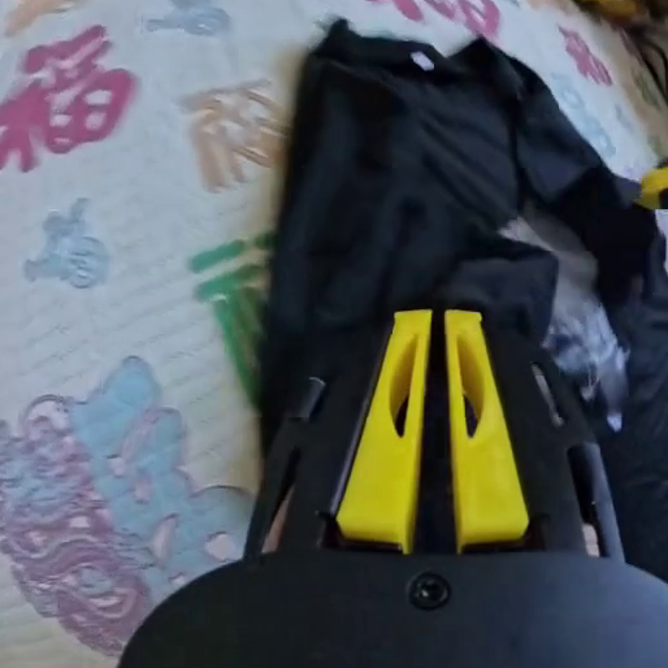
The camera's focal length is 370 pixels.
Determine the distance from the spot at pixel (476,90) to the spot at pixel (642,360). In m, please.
0.328 meters or so.
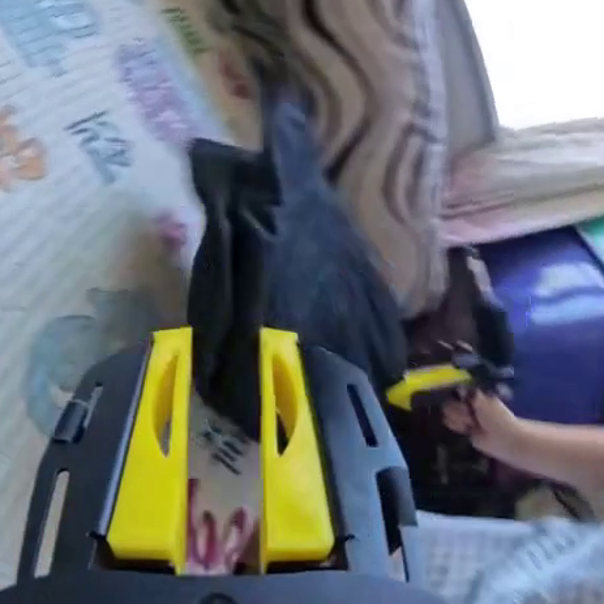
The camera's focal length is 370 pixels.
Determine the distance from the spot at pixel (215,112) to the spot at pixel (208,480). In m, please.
0.241 meters or so.
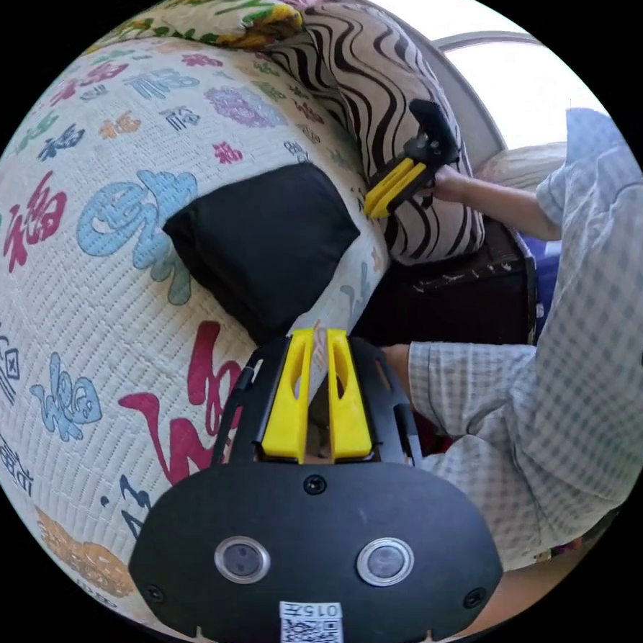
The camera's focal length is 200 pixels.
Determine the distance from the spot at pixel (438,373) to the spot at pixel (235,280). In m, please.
0.380 meters or so.
